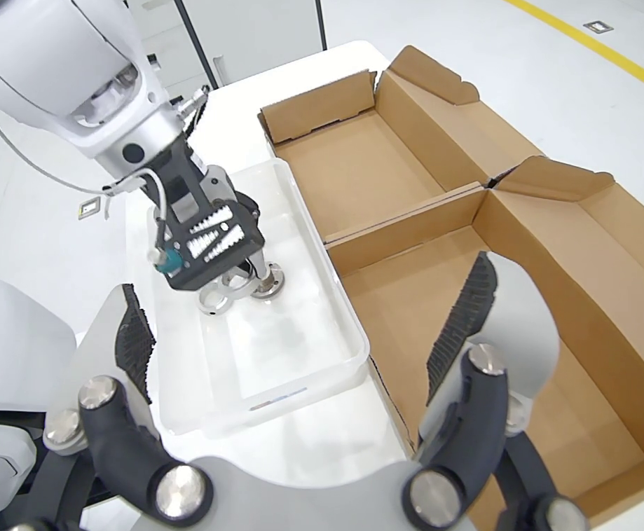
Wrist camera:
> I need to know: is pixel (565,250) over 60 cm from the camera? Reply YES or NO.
NO
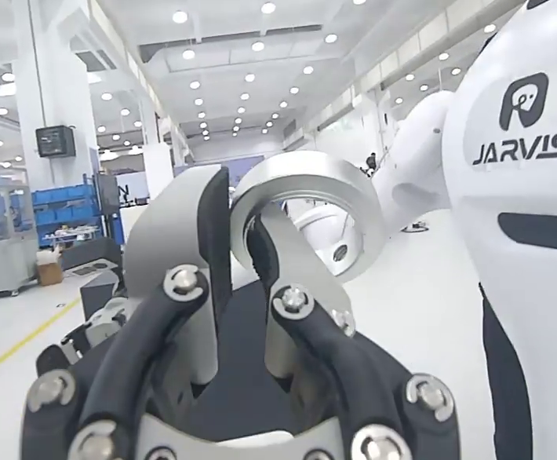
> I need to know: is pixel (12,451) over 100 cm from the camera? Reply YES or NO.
YES
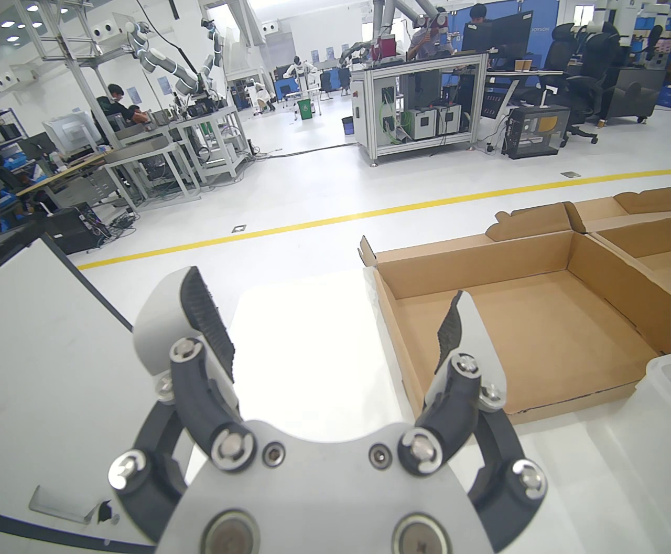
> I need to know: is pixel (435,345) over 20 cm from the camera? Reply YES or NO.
YES
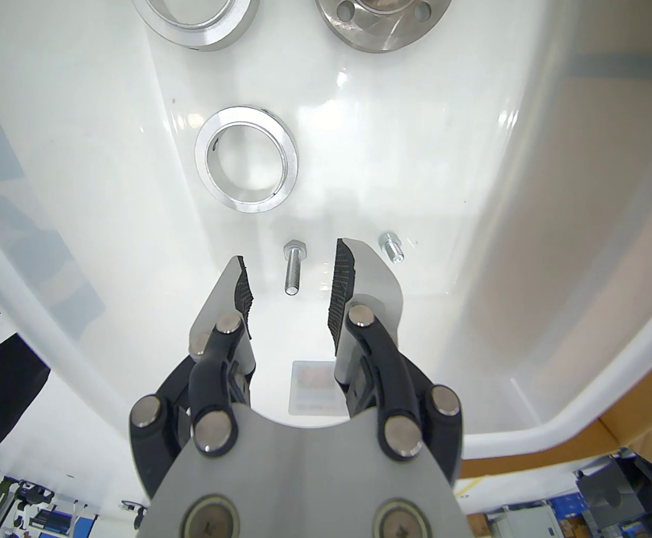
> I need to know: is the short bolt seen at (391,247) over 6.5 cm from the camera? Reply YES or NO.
YES
